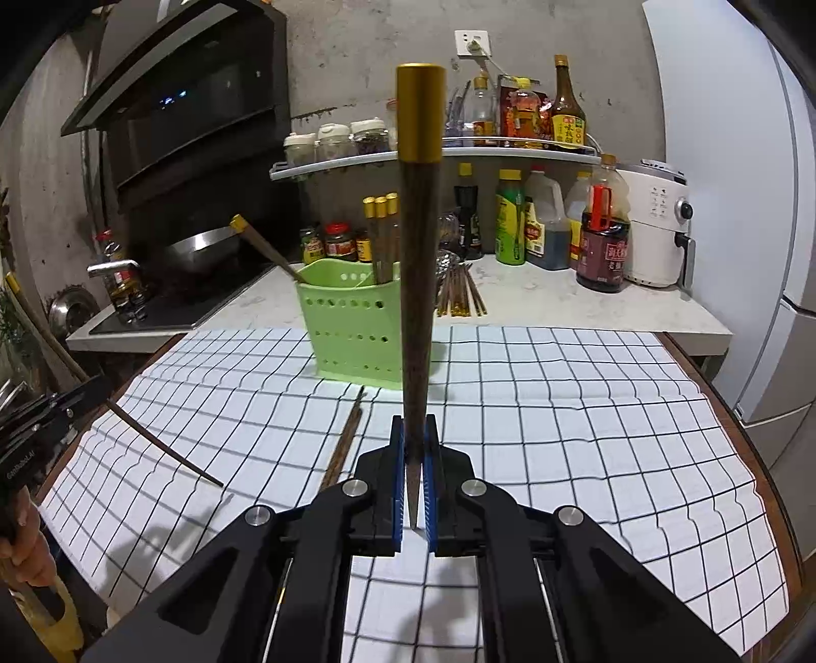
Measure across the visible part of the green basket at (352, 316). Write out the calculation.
Actual size ≈ 15.6 cm
Opposite edges: (347, 261), (350, 381)
Size in pixels = √((350 - 347)² + (381 - 261)²) = 120 px
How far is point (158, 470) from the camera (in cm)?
25.2
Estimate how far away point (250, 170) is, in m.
0.730
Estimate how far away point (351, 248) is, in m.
0.812
